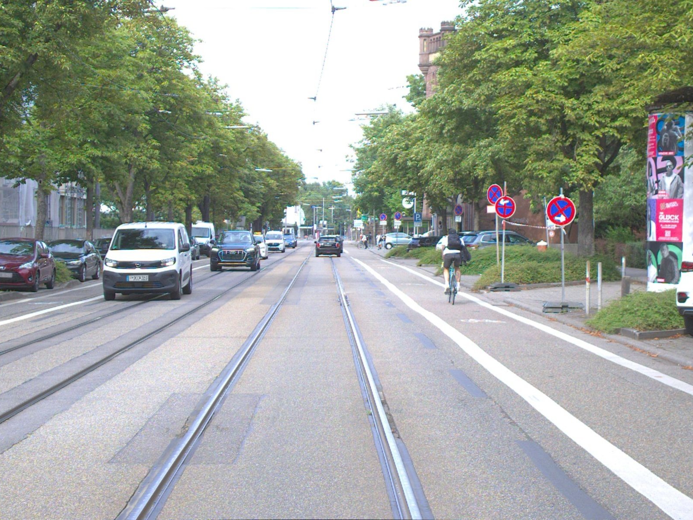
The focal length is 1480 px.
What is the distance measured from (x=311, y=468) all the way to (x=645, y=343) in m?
12.7

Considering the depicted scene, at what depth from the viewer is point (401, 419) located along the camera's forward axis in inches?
488

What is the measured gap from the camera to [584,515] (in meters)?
8.13

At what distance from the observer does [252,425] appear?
1163 cm

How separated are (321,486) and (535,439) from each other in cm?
286

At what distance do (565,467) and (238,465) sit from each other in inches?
84.5

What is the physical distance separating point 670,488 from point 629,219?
5351cm

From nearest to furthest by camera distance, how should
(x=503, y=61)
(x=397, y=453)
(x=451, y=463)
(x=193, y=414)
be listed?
1. (x=451, y=463)
2. (x=397, y=453)
3. (x=193, y=414)
4. (x=503, y=61)

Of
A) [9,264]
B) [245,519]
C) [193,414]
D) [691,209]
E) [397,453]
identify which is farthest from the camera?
[9,264]

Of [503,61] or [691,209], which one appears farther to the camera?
[503,61]

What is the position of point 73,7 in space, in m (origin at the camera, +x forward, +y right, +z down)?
(34.13, -6.30, -5.79)

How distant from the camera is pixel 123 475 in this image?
30.2 feet

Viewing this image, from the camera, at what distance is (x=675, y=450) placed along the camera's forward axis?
426 inches

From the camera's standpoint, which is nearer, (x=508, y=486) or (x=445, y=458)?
(x=508, y=486)

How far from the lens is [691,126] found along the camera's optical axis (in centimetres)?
2914

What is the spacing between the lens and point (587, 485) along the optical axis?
363 inches

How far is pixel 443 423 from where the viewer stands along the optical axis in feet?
39.0

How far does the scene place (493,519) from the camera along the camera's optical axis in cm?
792

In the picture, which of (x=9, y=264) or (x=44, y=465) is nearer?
(x=44, y=465)

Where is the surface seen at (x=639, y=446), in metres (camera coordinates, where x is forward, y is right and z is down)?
(10.98, 2.15, 1.37)

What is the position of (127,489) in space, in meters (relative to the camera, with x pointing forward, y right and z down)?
(8.72, -1.29, 1.35)

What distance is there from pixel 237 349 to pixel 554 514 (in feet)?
37.6

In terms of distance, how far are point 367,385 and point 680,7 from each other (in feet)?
45.7
